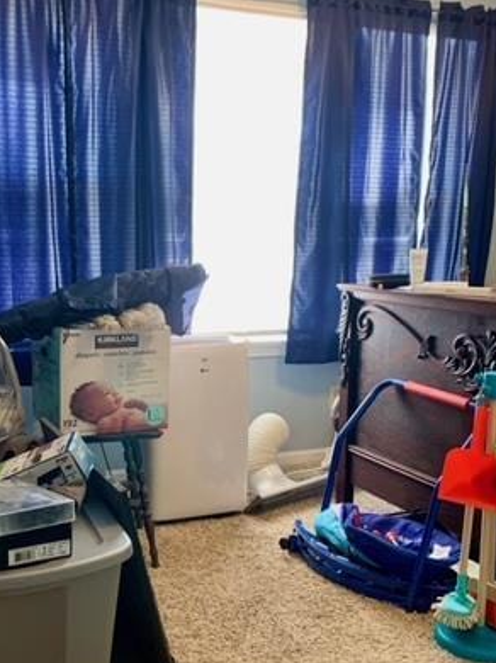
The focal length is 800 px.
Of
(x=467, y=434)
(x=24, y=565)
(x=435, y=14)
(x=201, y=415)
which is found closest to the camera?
(x=24, y=565)

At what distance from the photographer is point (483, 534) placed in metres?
2.11

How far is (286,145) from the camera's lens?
358 cm

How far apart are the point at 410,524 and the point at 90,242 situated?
1.53 meters

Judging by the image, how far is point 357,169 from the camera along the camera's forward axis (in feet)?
11.6

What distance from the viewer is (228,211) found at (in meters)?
3.51

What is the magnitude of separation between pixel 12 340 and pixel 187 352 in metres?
0.65

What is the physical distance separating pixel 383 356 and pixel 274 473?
0.75 meters

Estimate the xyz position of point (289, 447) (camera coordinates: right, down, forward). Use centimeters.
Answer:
(19, 53, 365)

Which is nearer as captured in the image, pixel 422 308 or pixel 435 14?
pixel 422 308

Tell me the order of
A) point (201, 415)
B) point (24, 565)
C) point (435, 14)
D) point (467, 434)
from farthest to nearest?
point (435, 14) → point (201, 415) → point (467, 434) → point (24, 565)

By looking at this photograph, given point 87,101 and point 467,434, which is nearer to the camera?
point 467,434

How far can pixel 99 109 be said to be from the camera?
2968mm

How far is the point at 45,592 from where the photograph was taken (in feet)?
4.95

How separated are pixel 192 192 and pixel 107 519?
5.75 feet

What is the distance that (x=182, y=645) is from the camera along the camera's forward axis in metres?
2.06

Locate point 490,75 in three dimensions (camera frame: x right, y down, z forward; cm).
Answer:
(109, -115, 374)

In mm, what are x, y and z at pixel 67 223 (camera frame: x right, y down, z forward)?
(-676, -403, 2951)

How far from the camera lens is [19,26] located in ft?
9.15

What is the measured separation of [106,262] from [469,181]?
175 centimetres

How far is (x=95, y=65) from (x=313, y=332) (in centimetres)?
142

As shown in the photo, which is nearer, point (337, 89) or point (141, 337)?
point (141, 337)

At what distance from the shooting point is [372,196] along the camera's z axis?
11.7 feet
